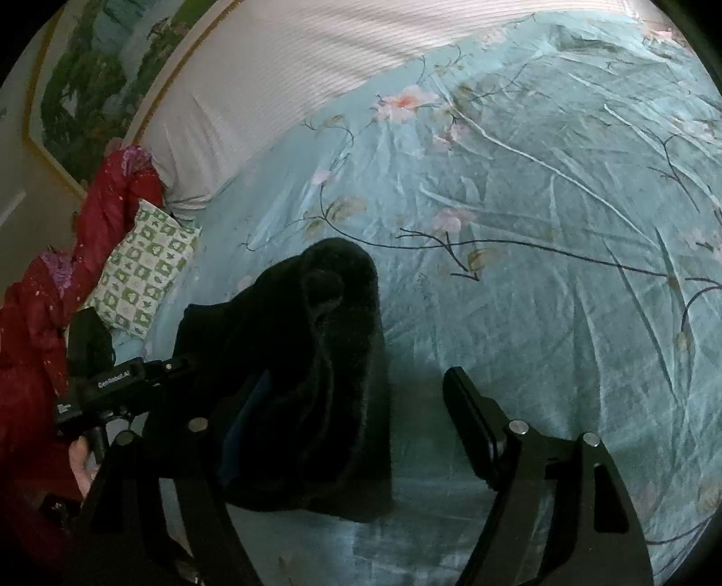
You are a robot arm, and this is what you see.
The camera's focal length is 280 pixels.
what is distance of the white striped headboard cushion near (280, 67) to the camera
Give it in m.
~0.388 metres
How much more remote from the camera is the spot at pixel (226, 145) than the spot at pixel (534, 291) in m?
~0.421 metres
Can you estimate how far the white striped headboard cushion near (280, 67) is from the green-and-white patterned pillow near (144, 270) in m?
~0.547 metres
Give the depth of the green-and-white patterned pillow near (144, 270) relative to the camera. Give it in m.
~0.526 metres
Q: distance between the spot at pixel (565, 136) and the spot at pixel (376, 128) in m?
~0.260 metres
